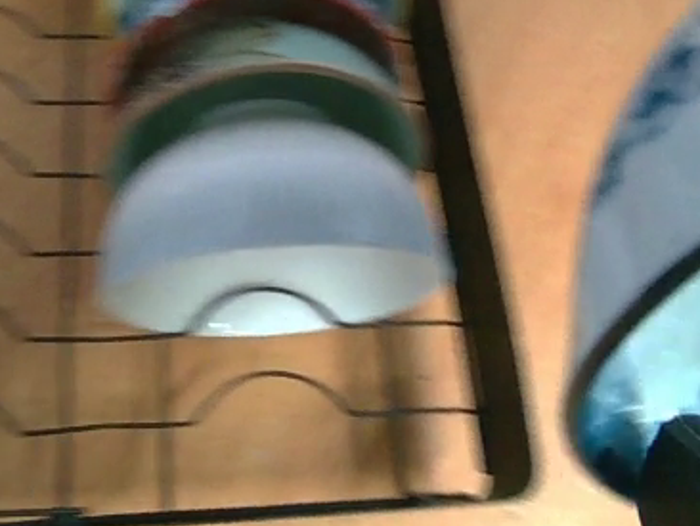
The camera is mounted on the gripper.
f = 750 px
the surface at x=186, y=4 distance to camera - 9 in
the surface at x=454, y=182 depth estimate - 13 in
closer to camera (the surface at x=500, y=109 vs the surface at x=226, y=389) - The surface at x=226, y=389
